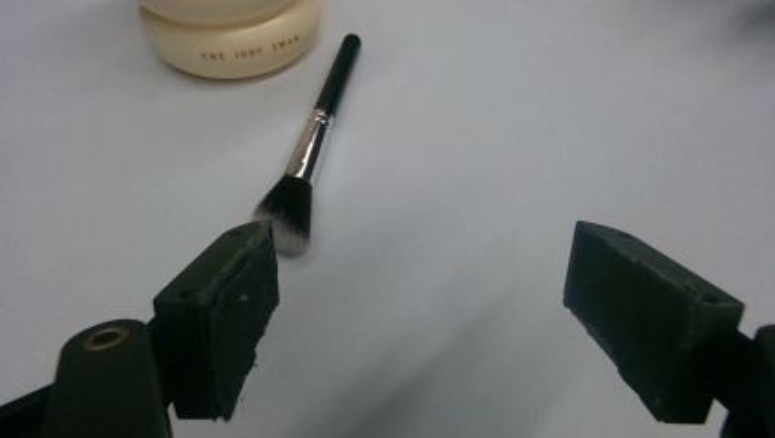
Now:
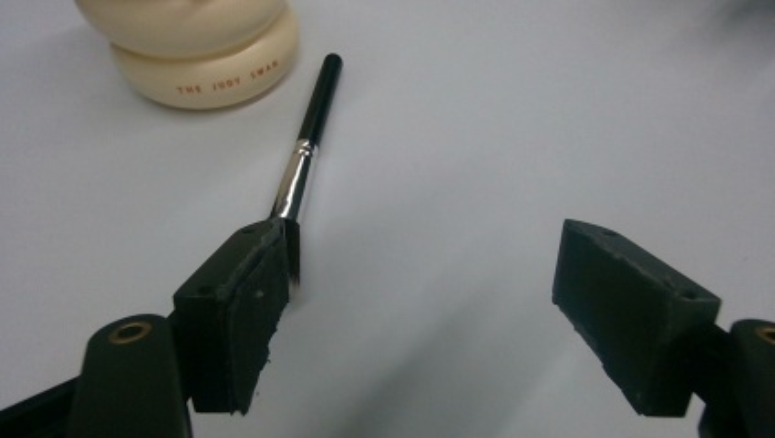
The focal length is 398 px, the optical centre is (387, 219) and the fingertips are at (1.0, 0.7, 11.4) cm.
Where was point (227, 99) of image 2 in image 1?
[248, 70]
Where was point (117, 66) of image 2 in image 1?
[144, 31]
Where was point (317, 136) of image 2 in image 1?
[333, 107]
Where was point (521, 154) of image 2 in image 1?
[531, 147]
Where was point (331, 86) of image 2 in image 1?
[349, 63]
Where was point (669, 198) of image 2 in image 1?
[676, 198]
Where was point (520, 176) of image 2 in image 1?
[529, 169]
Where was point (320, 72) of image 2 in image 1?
[339, 50]
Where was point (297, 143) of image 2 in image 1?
[313, 112]
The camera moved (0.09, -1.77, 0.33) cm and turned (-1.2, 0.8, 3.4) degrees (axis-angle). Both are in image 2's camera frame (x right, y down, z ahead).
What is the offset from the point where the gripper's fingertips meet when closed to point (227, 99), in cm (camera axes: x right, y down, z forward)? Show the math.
Match in image 1: (248, 70)
Lens distortion: small
Corrected for the turn = (248, 70) rotated by (1.2, -0.8, -3.4) degrees = (232, 68)
Parallax in y = 68 - 99 = -31 px
Pixels from centre = 68 - 219 = -151 px
Depth = (focal length × move down - pixels from centre × move ahead) / parallax = (398 × (-1.77) - (-151) × 0.33) / (-31) = (-704.46 - (-49.83)) / (-31) = -654.63 / (-31) = 21.1 cm
Right of the camera = (x - centre x) × depth / focal length = (227 - 387) × 21.1 / 398 = -8.5 cm
Down from the camera = (y - centre y) × depth / focal length = (99 - 219) × 21.1 / 398 = -6.4 cm
Offset = (right, down, depth) - fingertips = (-8.5, -6.4, 21.1) - (1.0, 0.7, 11.4) = (-9.5, -7.1, 9.7) cm
Between the fingers? no
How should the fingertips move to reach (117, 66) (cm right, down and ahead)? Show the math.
Match in image 1: (144, 31)
Lens distortion: small
Corrected for the turn = (144, 31) rotated by (1.2, -0.8, -3.4) degrees = (123, 34)
Parallax in y = 34 - 66 = -32 px
Pixels from centre = 34 - 219 = -185 px
Depth = (focal length × move down - pixels from centre × move ahead) / parallax = (398 × (-1.77) - (-185) × 0.33) / (-32) = (-704.46 - (-61.05)) / (-32) = -643.41 / (-32) = 20.1 cm
Right of the camera ≈ -13.8 cm
Down from the camera ≈ -7.8 cm
Offset = (right, down, depth) - fingertips = (-13.8, -7.8, 20.1) - (1.0, 0.7, 11.4) = (-14.8, -8.5, 8.7) cm
Between the fingers? no
